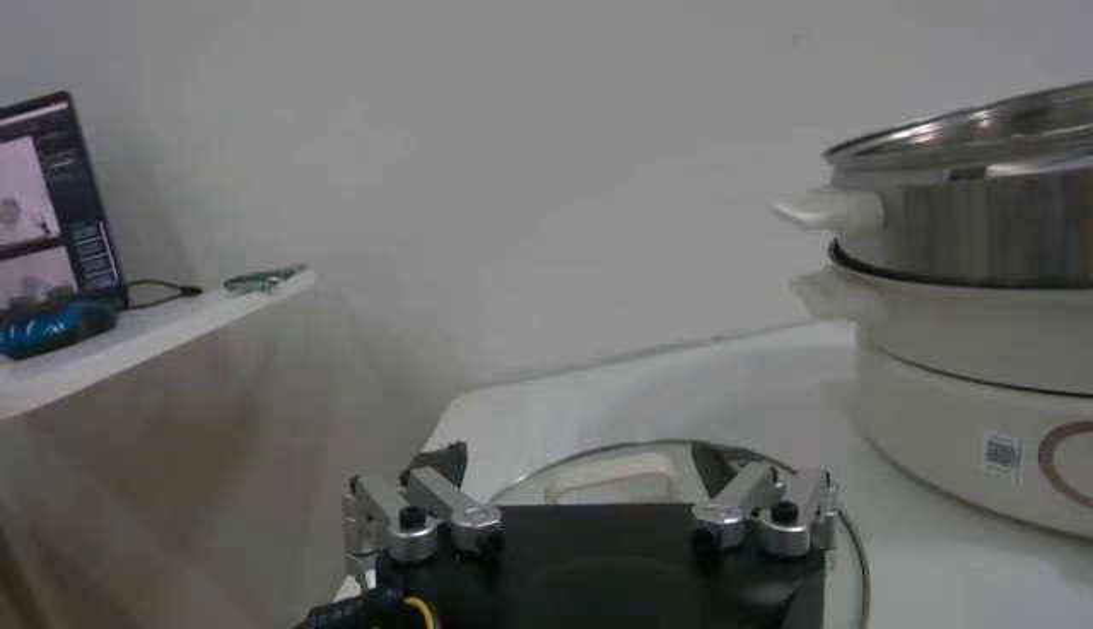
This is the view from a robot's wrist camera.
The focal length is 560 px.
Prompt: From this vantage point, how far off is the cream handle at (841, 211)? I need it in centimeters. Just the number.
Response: 34.0

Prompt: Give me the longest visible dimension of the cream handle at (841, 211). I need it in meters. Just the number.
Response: 0.066

